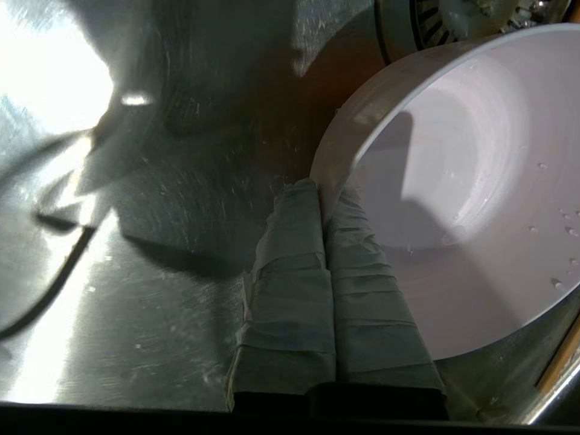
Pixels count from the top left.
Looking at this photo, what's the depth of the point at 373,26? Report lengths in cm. 15.8 centimeters.
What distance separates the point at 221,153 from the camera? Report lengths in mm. 158 millimeters.
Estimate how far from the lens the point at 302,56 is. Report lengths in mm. 154 millimeters.
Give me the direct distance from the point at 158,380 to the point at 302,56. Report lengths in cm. 16.3 centimeters.
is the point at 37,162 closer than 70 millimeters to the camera No.
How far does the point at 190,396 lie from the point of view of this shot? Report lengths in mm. 197 millimeters.
